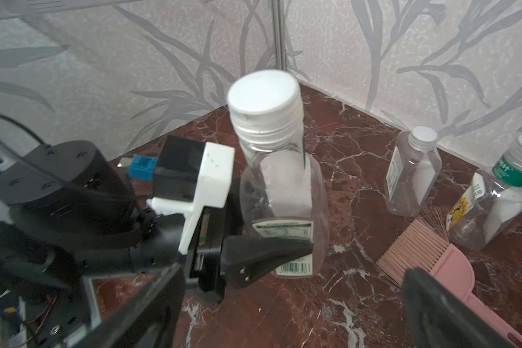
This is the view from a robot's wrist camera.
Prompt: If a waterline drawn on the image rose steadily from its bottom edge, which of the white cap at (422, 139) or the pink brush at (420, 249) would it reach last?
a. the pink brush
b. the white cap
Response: b

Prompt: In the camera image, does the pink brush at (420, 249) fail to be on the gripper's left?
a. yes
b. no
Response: a

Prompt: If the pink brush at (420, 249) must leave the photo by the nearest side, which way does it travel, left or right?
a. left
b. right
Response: b

